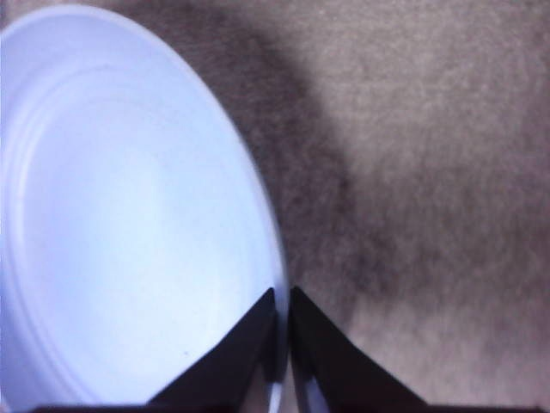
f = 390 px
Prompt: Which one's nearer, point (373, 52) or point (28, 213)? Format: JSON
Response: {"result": "point (373, 52)"}

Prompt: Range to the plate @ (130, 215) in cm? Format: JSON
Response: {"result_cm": 15.9}

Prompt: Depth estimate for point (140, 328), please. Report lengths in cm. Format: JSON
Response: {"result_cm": 16.3}

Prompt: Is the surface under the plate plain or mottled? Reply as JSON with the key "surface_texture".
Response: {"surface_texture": "mottled"}

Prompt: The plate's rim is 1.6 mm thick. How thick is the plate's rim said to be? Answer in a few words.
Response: 1.6 mm

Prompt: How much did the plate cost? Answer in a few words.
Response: Can't tell from the photo

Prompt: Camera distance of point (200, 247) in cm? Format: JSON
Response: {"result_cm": 14.5}

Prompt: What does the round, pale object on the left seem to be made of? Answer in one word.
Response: Plastic

